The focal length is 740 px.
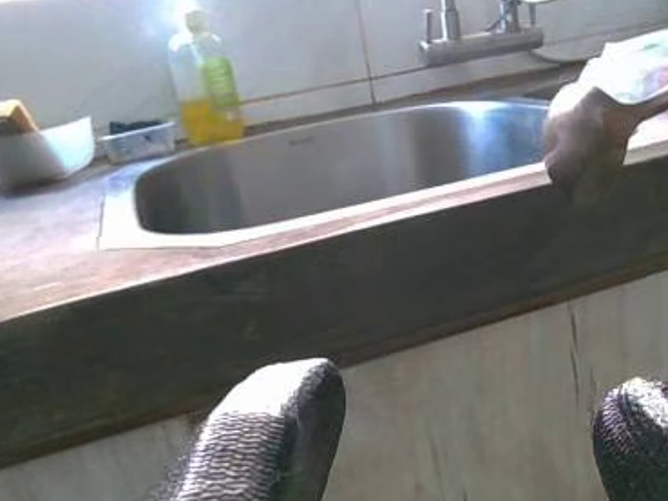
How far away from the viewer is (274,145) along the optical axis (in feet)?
3.05

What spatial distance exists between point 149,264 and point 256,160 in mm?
479

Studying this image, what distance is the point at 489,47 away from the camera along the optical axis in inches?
36.12

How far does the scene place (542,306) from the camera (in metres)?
0.51

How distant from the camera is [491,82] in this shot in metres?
1.02

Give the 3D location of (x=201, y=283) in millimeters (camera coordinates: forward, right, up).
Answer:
(432, -75, -19)

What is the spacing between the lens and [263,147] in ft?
3.03

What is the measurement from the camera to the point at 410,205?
480 mm

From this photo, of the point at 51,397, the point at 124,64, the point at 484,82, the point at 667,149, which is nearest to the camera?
the point at 51,397

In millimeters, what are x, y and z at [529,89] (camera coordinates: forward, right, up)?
(939, 251, 206)

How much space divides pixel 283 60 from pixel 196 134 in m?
0.16

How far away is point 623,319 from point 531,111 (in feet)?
1.13

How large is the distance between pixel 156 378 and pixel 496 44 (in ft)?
2.15

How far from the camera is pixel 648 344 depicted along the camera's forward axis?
549mm

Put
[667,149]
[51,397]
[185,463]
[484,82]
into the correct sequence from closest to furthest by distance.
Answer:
[185,463] → [51,397] → [667,149] → [484,82]

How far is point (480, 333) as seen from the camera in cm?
50.4

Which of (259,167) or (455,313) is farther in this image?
(259,167)

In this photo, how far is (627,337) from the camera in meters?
0.54

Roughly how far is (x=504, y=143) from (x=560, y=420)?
16.22 inches

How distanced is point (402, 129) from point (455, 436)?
0.51 metres

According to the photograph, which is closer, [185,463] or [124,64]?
[185,463]

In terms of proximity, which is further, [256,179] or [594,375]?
[256,179]

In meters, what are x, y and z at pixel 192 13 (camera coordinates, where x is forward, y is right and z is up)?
(0.876, -0.155, 0.264)
